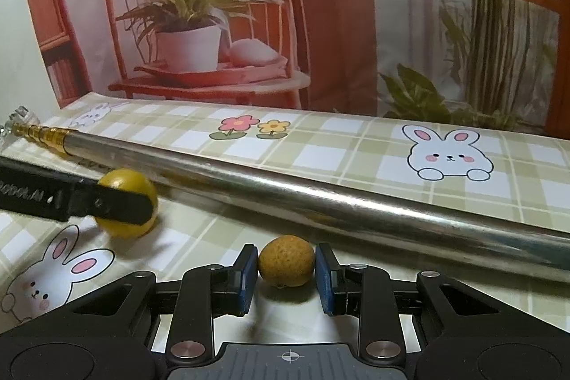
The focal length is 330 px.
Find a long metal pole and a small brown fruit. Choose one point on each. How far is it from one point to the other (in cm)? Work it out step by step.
Long metal pole: pixel (429, 229), depth ≈ 16.4 cm
Small brown fruit: pixel (285, 264), depth ≈ 14.2 cm
Gap across the image ≈ 7.7 cm
Depth gap = 16.4 − 14.2 = 2.2 cm
Total distance = √(gap across the image² + depth gap²) = √(7.7² + 2.2²) = 8.0 cm
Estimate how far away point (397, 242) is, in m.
0.17
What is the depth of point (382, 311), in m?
0.07
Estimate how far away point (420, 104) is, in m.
0.51
